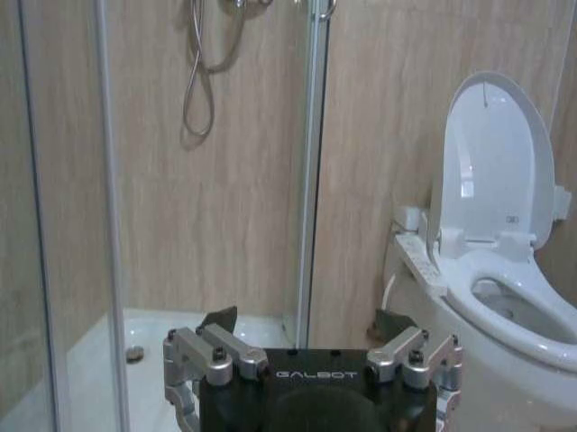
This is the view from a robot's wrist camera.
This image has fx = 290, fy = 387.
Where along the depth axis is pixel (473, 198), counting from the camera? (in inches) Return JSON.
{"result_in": 40.6}

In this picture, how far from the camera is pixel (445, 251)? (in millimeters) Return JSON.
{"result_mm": 1009}

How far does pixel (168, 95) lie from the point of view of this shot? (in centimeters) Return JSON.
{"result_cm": 116.2}

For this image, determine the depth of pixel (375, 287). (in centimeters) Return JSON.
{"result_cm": 134.3}

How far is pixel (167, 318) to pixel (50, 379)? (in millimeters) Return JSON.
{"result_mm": 778}

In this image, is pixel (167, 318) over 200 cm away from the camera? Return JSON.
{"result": false}

